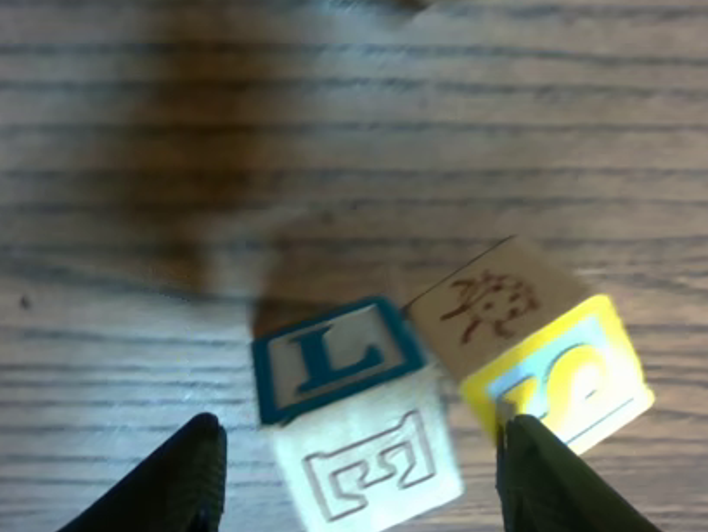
**In the gripper's own frame, what is the left/right and up/down move toward the block near (354, 425), in cm?**
right: 0.0 centimetres, up: 0.6 centimetres

